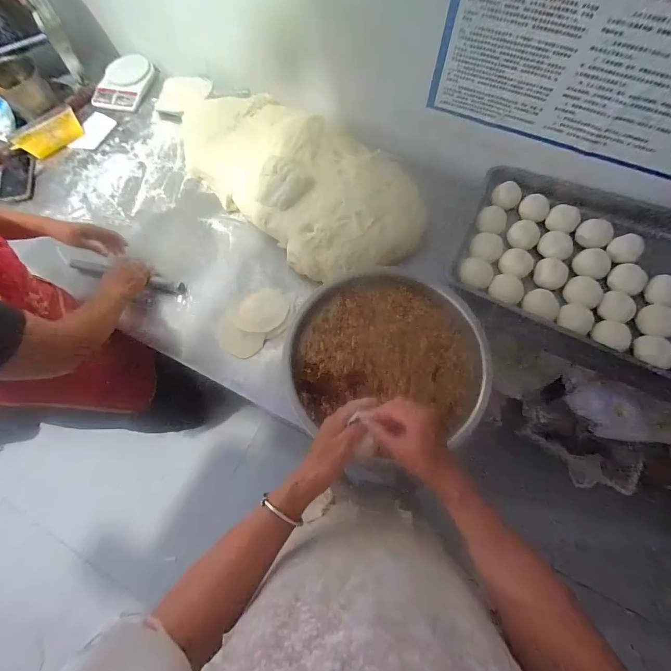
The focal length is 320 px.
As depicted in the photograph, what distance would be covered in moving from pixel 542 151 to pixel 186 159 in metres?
0.923

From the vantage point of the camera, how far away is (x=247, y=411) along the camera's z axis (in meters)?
1.322

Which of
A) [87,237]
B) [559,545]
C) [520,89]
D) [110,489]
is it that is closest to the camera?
[520,89]

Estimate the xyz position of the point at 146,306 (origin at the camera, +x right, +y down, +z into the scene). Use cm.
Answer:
(-44.9, -6.9, 76.4)

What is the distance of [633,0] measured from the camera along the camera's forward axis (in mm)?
516

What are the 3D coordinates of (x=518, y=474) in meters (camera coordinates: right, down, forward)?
(0.610, 0.463, 1.065)

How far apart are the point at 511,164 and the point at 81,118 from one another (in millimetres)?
1252

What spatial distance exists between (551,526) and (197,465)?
1.348 metres

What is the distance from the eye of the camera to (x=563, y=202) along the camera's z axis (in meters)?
0.789

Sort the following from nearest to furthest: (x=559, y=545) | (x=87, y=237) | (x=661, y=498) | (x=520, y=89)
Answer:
(x=520, y=89) → (x=87, y=237) → (x=661, y=498) → (x=559, y=545)

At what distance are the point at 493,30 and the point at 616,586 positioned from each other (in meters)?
1.546

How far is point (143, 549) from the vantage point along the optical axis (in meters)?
1.376

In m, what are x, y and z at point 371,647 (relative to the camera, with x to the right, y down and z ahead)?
(0.024, 0.206, 0.211)

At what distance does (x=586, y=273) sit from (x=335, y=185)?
0.606 metres

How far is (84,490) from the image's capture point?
4.532 ft

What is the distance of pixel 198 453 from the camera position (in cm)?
136.5

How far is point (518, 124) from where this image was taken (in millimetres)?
729

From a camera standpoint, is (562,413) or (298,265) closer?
(298,265)

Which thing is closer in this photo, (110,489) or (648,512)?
(648,512)

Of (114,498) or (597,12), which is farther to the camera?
(114,498)

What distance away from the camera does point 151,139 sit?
965 millimetres

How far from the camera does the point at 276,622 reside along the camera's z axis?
262 millimetres

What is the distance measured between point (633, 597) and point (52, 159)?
218.2 centimetres
